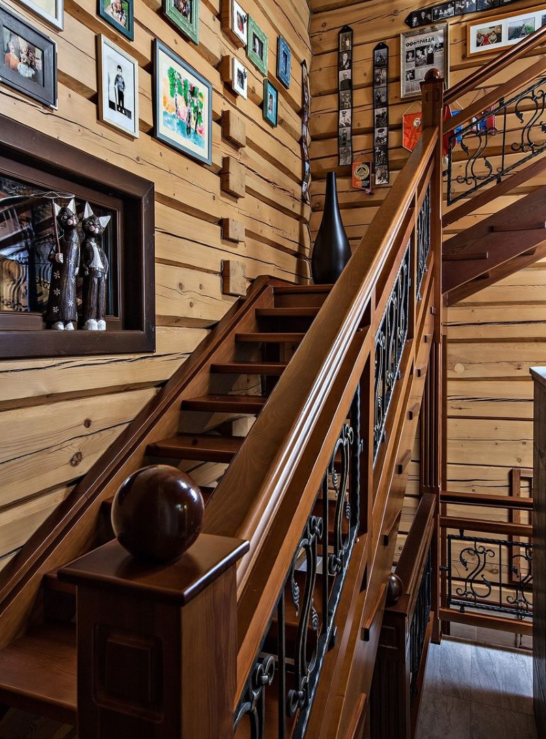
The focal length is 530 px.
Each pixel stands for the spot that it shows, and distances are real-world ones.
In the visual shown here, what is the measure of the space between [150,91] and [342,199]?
230 centimetres

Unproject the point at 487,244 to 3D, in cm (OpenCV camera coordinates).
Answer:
(130, -76, 320)

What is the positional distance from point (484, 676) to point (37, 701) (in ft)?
9.03

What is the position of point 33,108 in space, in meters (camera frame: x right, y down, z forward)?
(-0.76, -0.83, 1.67)

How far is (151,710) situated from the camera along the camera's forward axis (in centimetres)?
52

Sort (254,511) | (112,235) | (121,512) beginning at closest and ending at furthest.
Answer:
(121,512)
(254,511)
(112,235)

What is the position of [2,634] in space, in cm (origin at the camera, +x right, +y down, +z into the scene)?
(-77, 76, 150)

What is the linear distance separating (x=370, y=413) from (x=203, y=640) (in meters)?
0.97

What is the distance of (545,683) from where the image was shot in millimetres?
2189

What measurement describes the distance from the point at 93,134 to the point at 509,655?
369 centimetres

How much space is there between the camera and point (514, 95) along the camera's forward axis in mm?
3836

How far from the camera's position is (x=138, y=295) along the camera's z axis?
2.19 m

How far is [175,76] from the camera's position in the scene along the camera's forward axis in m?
2.42

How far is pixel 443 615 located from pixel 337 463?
2.00 metres

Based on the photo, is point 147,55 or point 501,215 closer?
point 147,55

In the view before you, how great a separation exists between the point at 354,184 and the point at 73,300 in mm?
3004

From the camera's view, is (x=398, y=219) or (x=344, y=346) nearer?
(x=344, y=346)

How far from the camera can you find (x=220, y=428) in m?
2.99

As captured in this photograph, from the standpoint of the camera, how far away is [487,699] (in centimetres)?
289

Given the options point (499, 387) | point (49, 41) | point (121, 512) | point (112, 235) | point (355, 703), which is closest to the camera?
point (121, 512)

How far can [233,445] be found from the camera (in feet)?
7.09

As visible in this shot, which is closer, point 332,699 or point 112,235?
point 332,699

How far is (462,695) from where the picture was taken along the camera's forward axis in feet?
9.61
